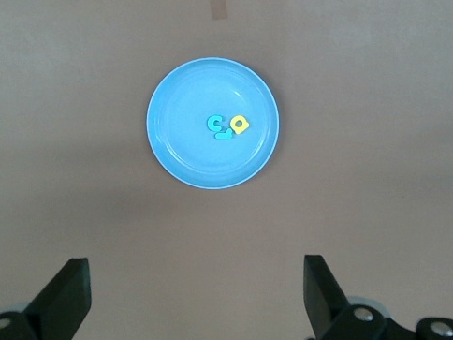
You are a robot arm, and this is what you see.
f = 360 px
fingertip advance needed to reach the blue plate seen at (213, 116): 0.393 metres
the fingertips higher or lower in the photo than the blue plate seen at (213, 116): lower
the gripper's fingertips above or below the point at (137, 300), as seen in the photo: above
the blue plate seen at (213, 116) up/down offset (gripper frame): 0.045 metres up
